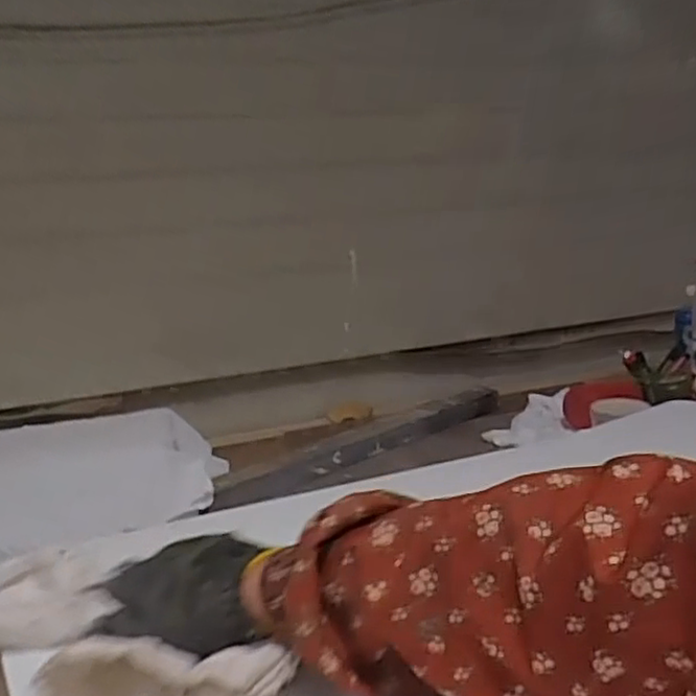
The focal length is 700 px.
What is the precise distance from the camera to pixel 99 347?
1.510 m

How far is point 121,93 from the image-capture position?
4.016 ft

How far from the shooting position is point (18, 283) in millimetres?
1389

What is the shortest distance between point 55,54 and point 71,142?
226mm

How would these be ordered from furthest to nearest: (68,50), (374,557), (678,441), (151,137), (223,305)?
(223,305), (151,137), (68,50), (678,441), (374,557)

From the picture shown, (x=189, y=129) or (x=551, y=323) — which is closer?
(x=189, y=129)

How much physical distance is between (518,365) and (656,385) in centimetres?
35.9

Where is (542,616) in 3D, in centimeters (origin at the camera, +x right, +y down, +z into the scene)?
(8.3, 11.5, 29.8)

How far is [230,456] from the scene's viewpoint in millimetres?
1209

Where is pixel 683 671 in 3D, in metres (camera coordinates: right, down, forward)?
(0.124, 0.119, 0.257)

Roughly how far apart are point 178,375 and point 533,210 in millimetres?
871

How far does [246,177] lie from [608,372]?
0.891 m

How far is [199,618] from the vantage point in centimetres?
41.0

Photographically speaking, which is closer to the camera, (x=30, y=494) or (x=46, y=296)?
(x=30, y=494)

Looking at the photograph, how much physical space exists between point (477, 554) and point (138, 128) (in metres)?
1.193

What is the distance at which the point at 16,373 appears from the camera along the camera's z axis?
147.5 cm

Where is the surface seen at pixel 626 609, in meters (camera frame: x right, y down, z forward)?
(0.106, 0.100, 0.266)

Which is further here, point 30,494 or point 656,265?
point 656,265

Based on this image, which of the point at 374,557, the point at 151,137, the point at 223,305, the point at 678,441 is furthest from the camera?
the point at 223,305

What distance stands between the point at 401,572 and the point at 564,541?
9.3cm

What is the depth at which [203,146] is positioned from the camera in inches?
51.84

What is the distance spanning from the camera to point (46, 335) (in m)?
1.454

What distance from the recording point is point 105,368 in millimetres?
1541
